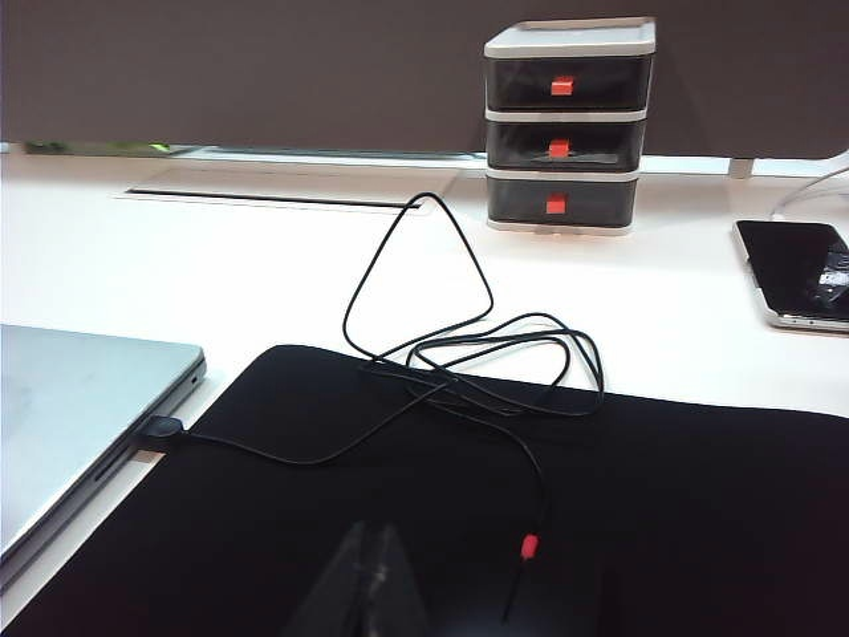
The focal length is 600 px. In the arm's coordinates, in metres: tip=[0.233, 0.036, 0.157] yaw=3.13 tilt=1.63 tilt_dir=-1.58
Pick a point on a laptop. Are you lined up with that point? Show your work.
Laptop: at (81, 392)
Going straight down, the gripper lands: below the image
Offset right in the image ≈ -0.204 m
Offset up in the image ≈ 0.215 m
Image right, in the arm's axes = (cos(yaw), sin(yaw)) = (cos(3.13), sin(3.13)) = (-1.000, 0.012)
Image up, in the arm's axes = (-sin(yaw), cos(yaw)) = (-0.012, -1.000)
Move = offset right × image right + offset up × image up = -0.204 × (-1.000, 0.012) + 0.215 × (-0.012, -1.000) = (0.201, -0.217) m
Goal = tip + move = (0.233, 0.036) + (0.201, -0.217) = (0.434, -0.181) m
Distance to move = √(0.201² + (-0.217)²) = 0.296 m
Lined up (within 0.02 m)? 0.296 ≥ 0.02, so no
